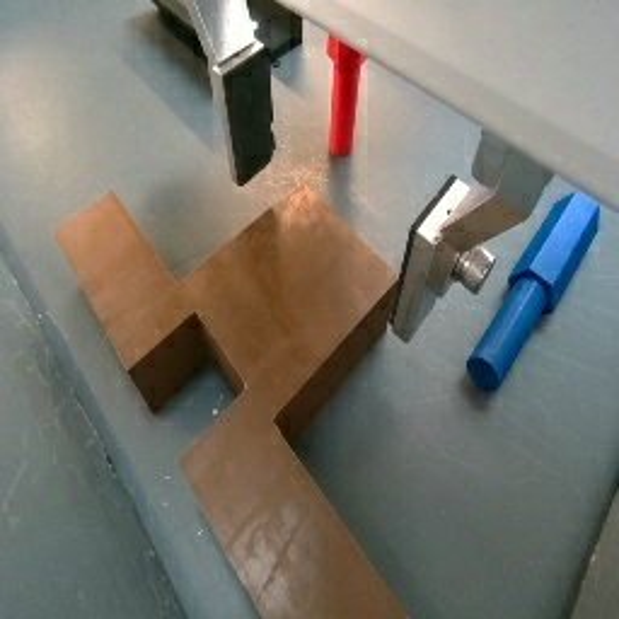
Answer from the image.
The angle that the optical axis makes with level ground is 55 deg.
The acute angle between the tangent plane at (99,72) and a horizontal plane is 0 deg.
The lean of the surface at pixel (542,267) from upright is 88 deg.
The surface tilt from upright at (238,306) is 90 deg.
